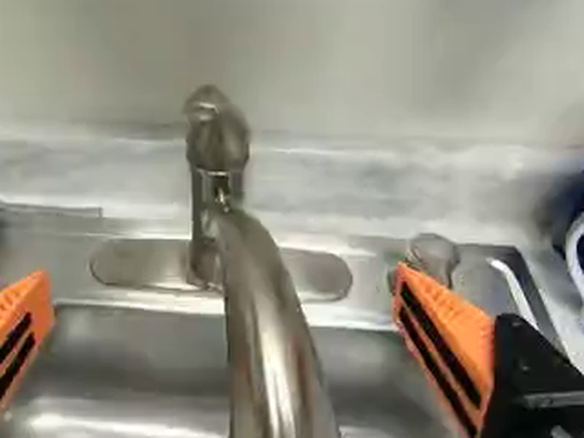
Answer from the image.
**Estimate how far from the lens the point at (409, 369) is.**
About 18.5 inches from the camera.

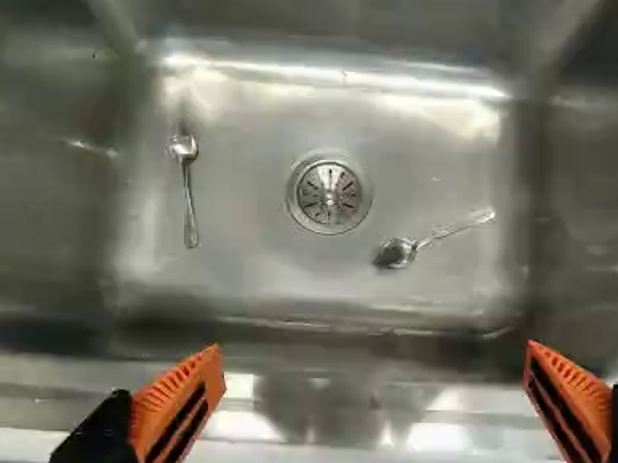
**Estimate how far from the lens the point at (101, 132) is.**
About 18.9 inches from the camera.

